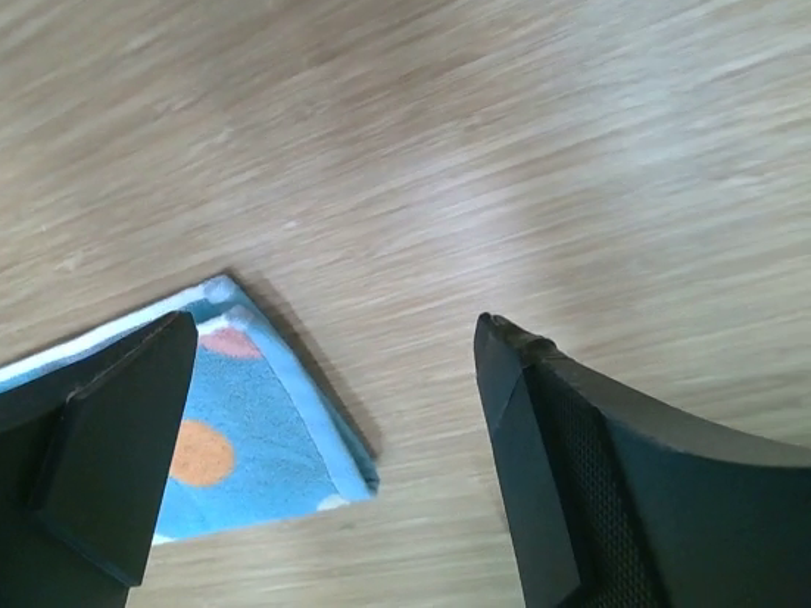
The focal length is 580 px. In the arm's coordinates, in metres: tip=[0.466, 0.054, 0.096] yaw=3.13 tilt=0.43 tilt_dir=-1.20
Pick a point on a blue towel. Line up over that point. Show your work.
Blue towel: pixel (267, 452)
Spot straight below the gripper: (369, 211)
Offset right in the image: about -0.047 m
Offset up in the image: about -0.130 m
Image right, in the arm's axes = (cos(yaw), sin(yaw)) = (cos(3.13), sin(3.13)) = (-1.000, 0.012)
Image up, in the arm's axes = (-sin(yaw), cos(yaw)) = (-0.012, -1.000)
Move = offset right * image right + offset up * image up = -0.047 * (-1.000, 0.012) + (-0.130) * (-0.012, -1.000) = (0.049, 0.129) m
New position = tip + move = (0.466, 0.054) + (0.049, 0.129) = (0.515, 0.183) m
Length of the move = sqrt(0.049^2 + 0.129^2) = 0.138 m
Lined up already (within 0.02 m)? 0.138 >= 0.02, so no
